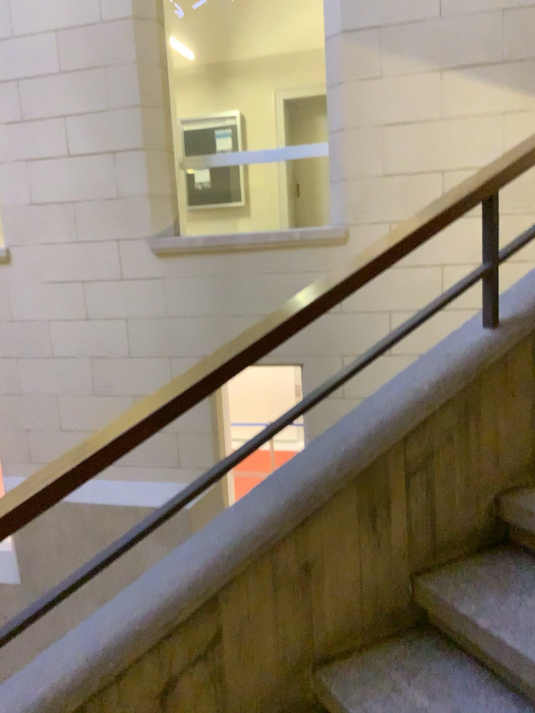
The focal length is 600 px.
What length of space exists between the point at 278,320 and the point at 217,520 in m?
0.55

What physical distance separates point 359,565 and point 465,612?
0.90ft

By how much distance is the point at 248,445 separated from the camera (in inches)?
57.0

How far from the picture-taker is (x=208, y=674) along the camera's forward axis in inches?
54.9

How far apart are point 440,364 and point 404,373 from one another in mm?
107

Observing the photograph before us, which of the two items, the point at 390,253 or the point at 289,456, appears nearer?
the point at 390,253

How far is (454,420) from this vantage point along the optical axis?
1650 millimetres

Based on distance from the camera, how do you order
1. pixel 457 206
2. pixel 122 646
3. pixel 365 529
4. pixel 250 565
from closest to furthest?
pixel 122 646 → pixel 250 565 → pixel 365 529 → pixel 457 206

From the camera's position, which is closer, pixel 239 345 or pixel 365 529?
pixel 239 345

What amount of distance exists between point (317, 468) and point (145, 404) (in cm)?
49

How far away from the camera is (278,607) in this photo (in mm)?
1460

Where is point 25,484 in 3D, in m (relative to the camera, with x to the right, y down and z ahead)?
(-0.49, 0.28, 1.21)

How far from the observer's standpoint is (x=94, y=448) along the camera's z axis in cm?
129

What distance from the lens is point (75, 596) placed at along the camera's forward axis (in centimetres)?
150

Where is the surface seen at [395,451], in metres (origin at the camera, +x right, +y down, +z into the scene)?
(0.34, 0.27, 1.57)

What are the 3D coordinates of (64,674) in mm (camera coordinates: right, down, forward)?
(-444, 714, 1312)

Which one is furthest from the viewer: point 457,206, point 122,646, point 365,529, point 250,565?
point 457,206

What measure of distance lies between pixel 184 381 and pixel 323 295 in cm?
40

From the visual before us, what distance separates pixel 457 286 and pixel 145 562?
1158 millimetres

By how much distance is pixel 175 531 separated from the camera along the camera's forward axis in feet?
5.24

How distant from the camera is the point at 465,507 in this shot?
5.62 ft

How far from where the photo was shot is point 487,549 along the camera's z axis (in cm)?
175
